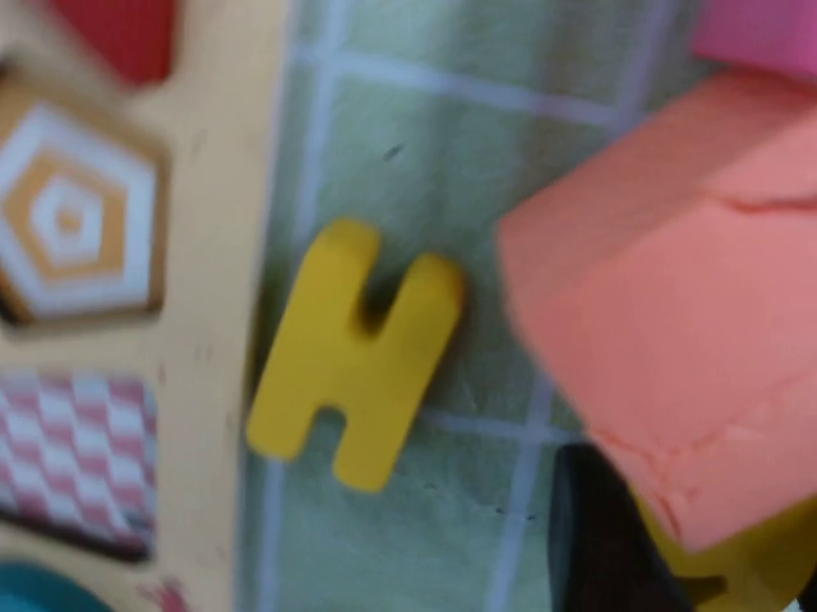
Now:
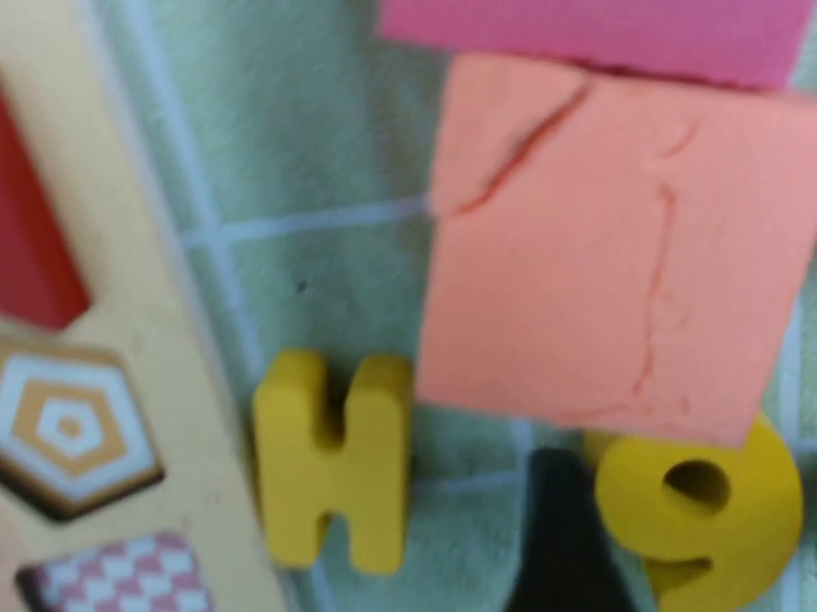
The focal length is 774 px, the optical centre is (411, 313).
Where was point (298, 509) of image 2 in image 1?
[301, 386]
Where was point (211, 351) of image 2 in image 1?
[262, 189]
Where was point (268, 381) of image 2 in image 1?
[327, 241]
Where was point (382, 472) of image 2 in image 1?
[408, 372]
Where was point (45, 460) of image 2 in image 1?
[26, 253]
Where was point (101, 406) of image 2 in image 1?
[116, 211]
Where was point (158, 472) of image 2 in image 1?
[149, 308]
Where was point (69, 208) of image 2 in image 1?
out of view
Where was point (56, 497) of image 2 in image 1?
[23, 299]
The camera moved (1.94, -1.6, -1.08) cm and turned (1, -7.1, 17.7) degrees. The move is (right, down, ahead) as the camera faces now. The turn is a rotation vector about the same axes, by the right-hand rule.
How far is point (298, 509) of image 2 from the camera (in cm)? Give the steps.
In image 1: (301, 386)
Lens distortion: small
Corrected for the turn = (301, 386) rotated by (-1, 7.1, -17.7) degrees = (425, 414)
Shift in x = 425 - 298 = 127 px
Pixels from centre = 425 - 411 = 14 px
Depth = (focal length · move right - pixels from centre · move ahead) / shift = (774 · 1.94 - 14 · (-1.08)) / 127 = (1501.56 - (-15.12)) / 127 = 1516.68 / 127 = 11.9 cm
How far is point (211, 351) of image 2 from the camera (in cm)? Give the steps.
In image 1: (262, 189)
Lens distortion: small
Corrected for the turn = (262, 189) rotated by (-1, 7.1, -17.7) degrees = (331, 240)
Shift in x = 331 - 211 = 120 px
Pixels from centre = 331 - 411 = -80 px
Depth = (focal length · move right - pixels from centre · move ahead) / shift = (774 · 1.94 - (-80) · (-1.08)) / 120 = (1501.56 - 86.4) / 120 = 1415.16 / 120 = 11.8 cm
